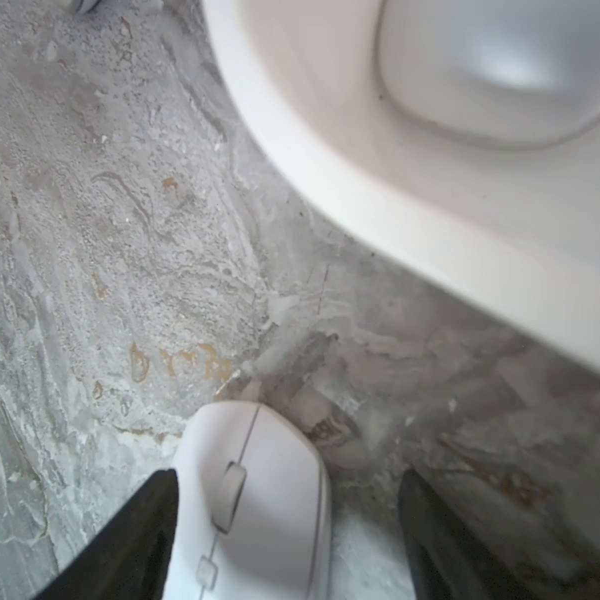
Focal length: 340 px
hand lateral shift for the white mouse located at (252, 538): left: 0.01 m
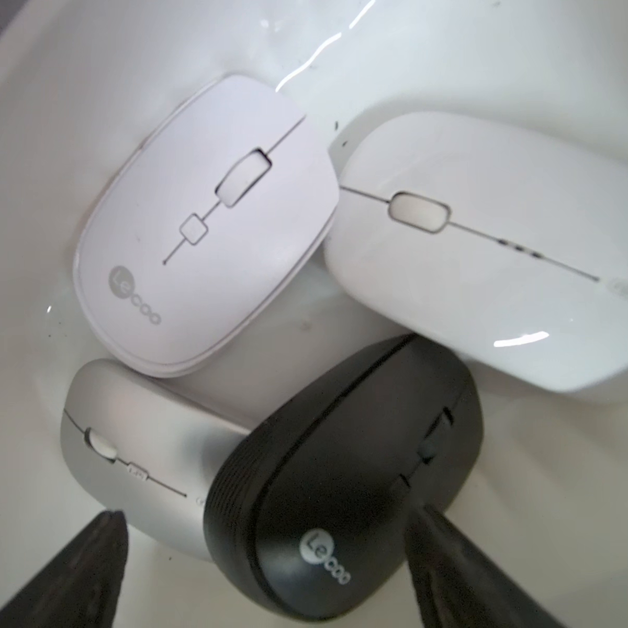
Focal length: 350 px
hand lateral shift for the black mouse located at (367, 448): right: 0.03 m
